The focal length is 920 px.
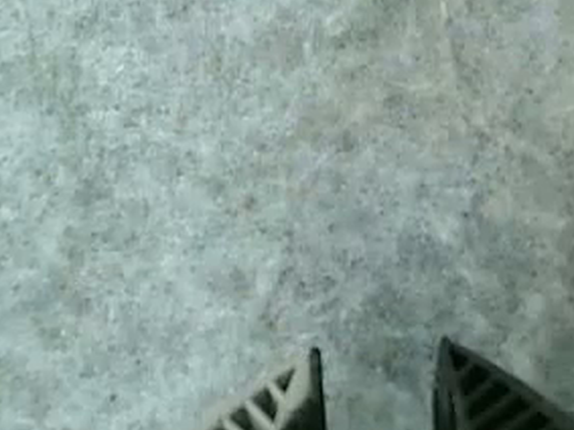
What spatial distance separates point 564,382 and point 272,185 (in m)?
0.055

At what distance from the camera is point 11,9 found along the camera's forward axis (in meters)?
0.161

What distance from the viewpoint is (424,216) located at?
0.465ft

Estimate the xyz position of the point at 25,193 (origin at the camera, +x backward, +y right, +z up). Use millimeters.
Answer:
(-155, -42, 3)

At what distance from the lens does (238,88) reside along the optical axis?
0.151 metres

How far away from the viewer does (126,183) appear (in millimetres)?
152

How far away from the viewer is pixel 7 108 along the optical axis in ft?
0.518

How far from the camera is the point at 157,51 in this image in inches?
6.08

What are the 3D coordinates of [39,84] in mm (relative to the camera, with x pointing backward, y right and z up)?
(-157, -40, 21)

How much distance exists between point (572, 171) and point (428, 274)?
0.027 metres

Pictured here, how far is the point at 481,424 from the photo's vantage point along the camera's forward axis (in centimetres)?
11.3

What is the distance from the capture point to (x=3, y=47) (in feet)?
0.525

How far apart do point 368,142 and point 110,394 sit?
5.7 cm

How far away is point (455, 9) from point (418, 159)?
0.025 meters

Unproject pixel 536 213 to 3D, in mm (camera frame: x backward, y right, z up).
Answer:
(-139, 38, 0)

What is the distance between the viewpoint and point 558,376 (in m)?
0.136

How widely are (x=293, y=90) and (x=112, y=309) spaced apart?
45mm
